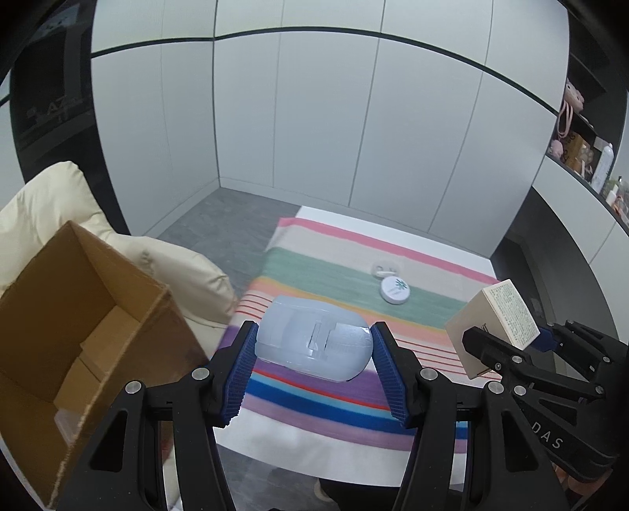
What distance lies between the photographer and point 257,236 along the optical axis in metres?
1.199

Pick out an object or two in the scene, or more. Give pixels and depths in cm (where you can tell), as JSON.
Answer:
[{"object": "carton", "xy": [75, 314]}, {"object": "case", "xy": [313, 343], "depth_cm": 10.8}]

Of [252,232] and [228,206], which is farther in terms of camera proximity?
[228,206]

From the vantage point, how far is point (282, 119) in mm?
1072

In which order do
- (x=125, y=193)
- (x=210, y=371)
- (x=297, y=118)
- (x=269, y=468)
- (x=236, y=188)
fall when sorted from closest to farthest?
(x=210, y=371)
(x=269, y=468)
(x=125, y=193)
(x=297, y=118)
(x=236, y=188)

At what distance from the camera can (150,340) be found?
0.174 metres

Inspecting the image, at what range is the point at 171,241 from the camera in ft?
3.649

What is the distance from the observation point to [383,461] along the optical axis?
0.745 feet

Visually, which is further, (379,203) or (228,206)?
(228,206)

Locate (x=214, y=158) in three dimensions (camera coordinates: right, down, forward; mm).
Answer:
(-629, -689, 1350)

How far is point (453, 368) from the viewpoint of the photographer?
1.070 ft

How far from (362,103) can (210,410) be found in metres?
1.169

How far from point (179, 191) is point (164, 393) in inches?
54.77

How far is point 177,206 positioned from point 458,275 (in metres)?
1.374

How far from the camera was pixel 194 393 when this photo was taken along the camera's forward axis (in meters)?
0.061

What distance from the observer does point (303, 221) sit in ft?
1.816

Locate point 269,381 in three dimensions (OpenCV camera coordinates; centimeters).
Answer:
(-5.8, 15.8, 29.9)

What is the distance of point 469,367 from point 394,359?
103 millimetres
